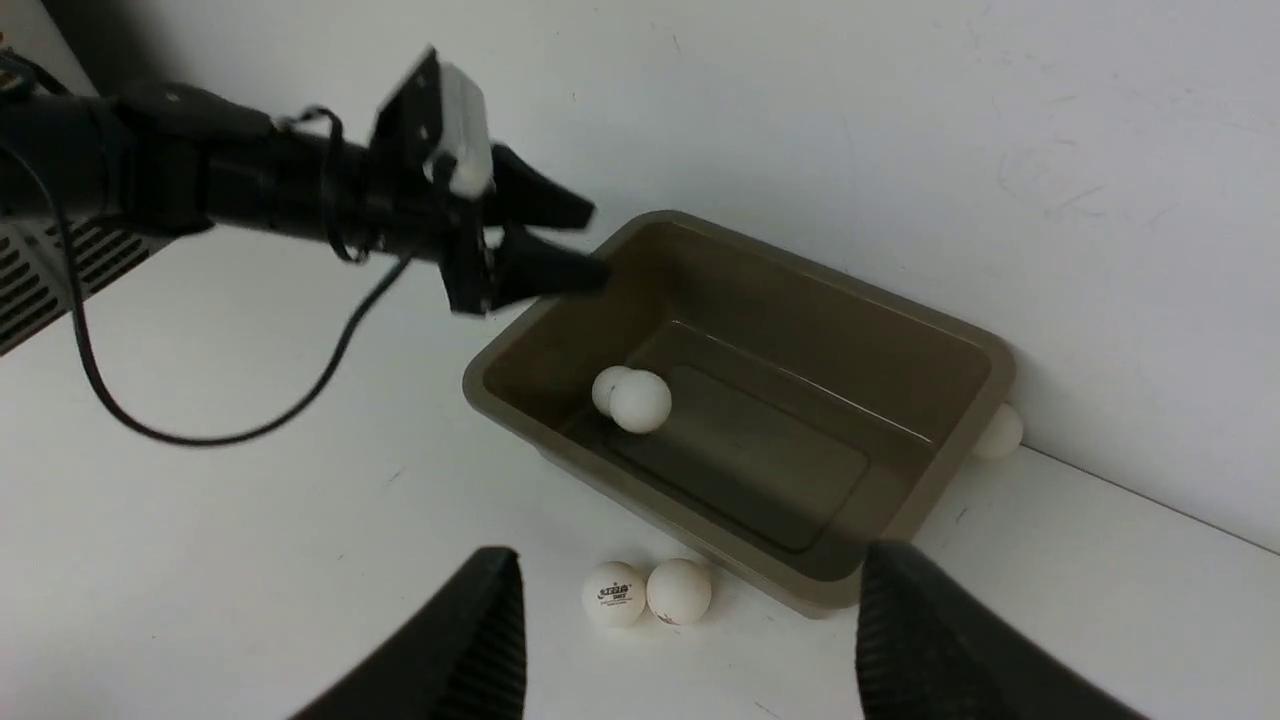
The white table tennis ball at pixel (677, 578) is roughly 4.0 cm across.
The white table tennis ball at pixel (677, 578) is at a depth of 56.7 cm.
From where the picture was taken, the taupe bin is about 67.7 cm away.
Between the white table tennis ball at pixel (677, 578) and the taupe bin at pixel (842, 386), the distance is 20.5 cm.
